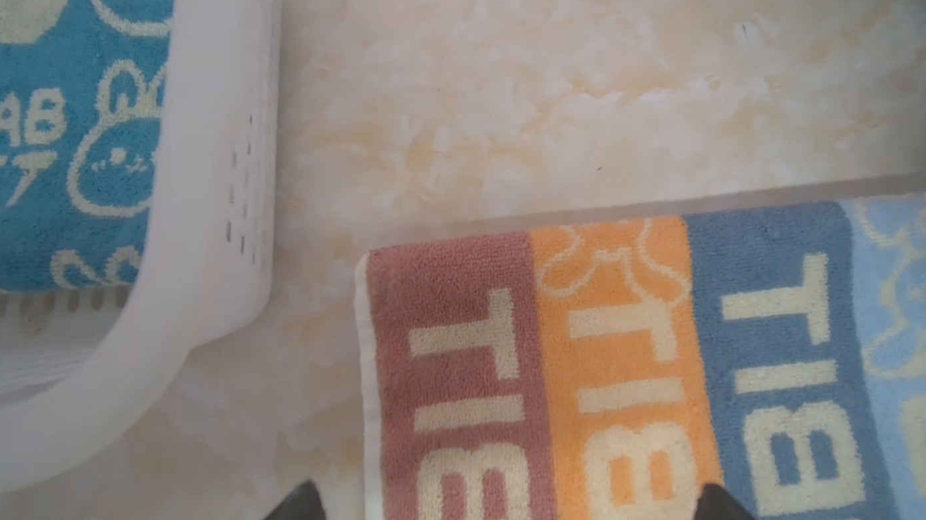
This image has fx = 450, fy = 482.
A puck slides from the white basket at <99, 348> horizontally toward the right border of the image. Will it go over the image's central vertical line? Yes.
To blur out the lettered towel at <24, 59> for privacy, which half of the image should I blur, left or right? Left.
